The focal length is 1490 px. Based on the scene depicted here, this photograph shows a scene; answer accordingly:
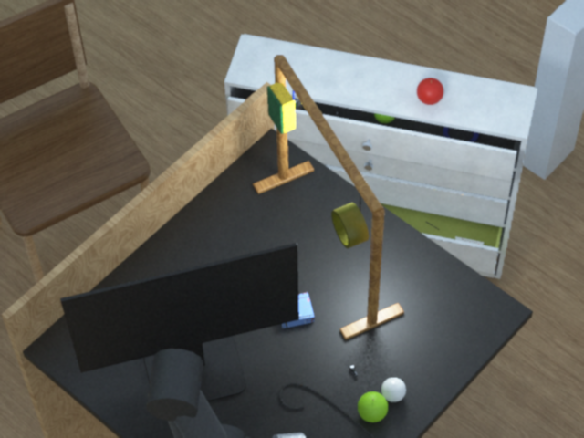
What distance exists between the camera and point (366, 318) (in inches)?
140.68

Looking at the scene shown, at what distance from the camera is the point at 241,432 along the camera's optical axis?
3162 millimetres

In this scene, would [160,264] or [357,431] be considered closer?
[357,431]

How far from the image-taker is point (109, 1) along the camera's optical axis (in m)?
5.33

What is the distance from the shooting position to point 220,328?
336.7 cm

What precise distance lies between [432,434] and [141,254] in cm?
116.3

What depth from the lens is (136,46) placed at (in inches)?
205.10

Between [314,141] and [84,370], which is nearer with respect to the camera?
[84,370]

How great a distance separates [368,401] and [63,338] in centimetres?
75.5

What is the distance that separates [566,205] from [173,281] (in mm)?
2011

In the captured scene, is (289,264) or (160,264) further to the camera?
(160,264)

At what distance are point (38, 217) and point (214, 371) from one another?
1.00 m

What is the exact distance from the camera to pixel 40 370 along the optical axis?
3.68 m

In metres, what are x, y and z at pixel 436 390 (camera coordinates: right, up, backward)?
(0.338, -0.400, -3.476)

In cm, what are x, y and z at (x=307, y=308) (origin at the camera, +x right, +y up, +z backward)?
(3.6, -21.6, -357.3)

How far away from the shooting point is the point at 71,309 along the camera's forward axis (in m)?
3.14

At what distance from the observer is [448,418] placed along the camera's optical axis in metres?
4.39
